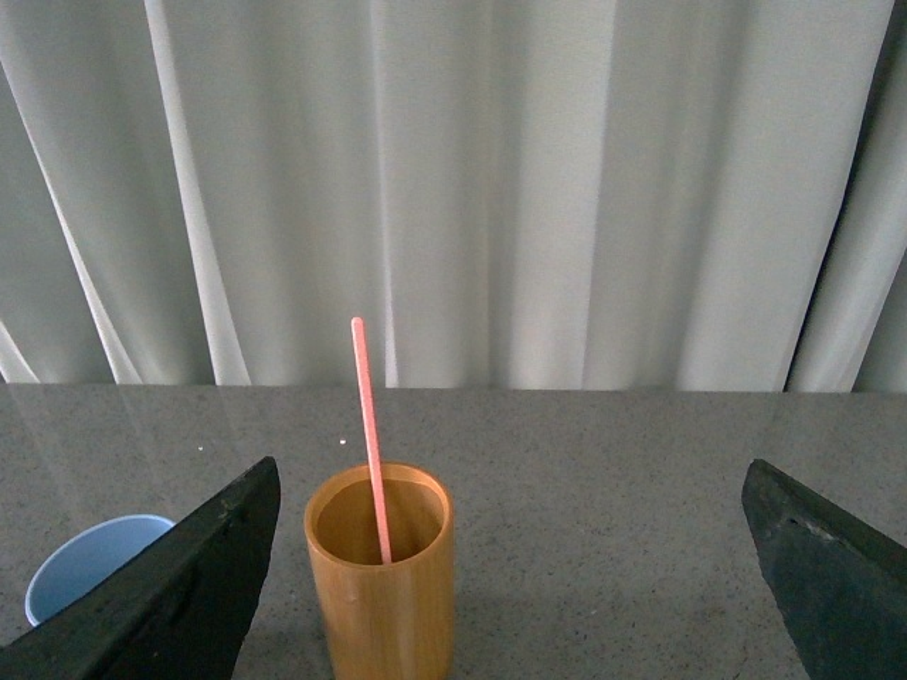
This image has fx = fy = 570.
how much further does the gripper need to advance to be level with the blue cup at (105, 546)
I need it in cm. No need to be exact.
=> roughly 15 cm
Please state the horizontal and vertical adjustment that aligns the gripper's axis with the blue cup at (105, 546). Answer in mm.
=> left 218 mm, then down 203 mm
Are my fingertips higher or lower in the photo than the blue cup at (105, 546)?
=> higher
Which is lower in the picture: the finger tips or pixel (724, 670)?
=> pixel (724, 670)
